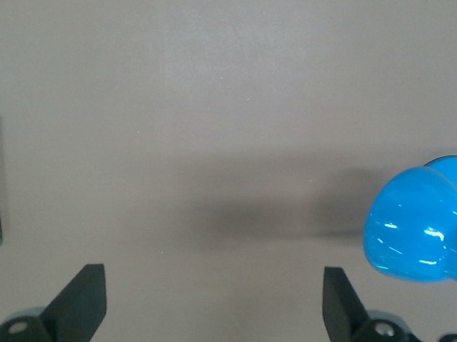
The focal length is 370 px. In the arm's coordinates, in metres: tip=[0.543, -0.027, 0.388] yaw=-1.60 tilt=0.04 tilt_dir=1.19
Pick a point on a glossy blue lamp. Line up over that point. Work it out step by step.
Glossy blue lamp: at (455, 235)
Spot straight below the gripper: (243, 153)
Error right in the picture ≈ 0.184 m
Error up in the picture ≈ -0.038 m
Picture right, in the arm's axes = (cos(yaw), sin(yaw)) = (cos(-1.60), sin(-1.60)) = (-0.029, -1.000)
Picture up, in the arm's axes = (-sin(yaw), cos(yaw)) = (1.000, -0.029)
Move = error right · picture right + error up · picture up = 0.184 · (-0.029, -1.000) + (-0.038) · (1.000, -0.029) = (-0.043, -0.183) m
New position = tip + move = (0.543, -0.027) + (-0.043, -0.183) = (0.500, -0.210) m
Length of the move = √((-0.043)² + (-0.183)²) = 0.188 m
Lined up before the move (within 0.02 m)? 0.188 ≥ 0.02, so no
